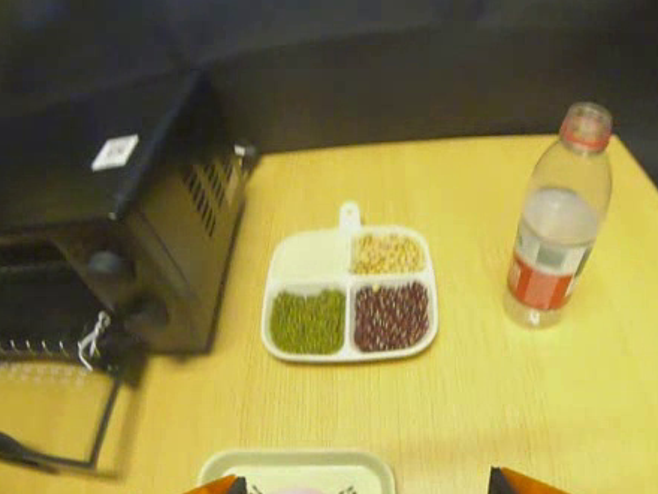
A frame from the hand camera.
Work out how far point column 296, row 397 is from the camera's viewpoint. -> 37.1 cm.
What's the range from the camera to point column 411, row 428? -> 33.4 cm.
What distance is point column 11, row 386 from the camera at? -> 41.8 cm.
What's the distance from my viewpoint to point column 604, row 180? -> 26.2 cm.
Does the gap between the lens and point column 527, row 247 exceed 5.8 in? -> Yes.
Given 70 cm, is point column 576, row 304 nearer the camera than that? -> Yes.
